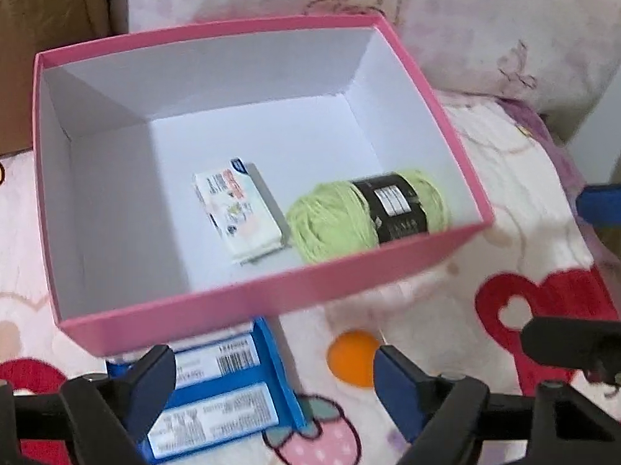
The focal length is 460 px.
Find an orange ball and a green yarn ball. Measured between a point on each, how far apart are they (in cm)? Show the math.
Orange ball: pixel (353, 349), depth ≈ 33.3 cm
Green yarn ball: pixel (329, 220), depth ≈ 32.2 cm
Difference across the image ≈ 9.6 cm
Depth difference = 33.3 - 32.2 = 1.1 cm
Straight-line distance = sqrt(difference across the image^2 + depth difference^2) = sqrt(9.6^2 + 1.1^2) = 9.7 cm
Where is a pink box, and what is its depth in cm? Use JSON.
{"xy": [312, 100], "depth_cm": 44.5}
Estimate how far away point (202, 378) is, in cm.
31.5
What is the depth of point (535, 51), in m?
0.42
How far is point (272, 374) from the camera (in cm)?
32.2
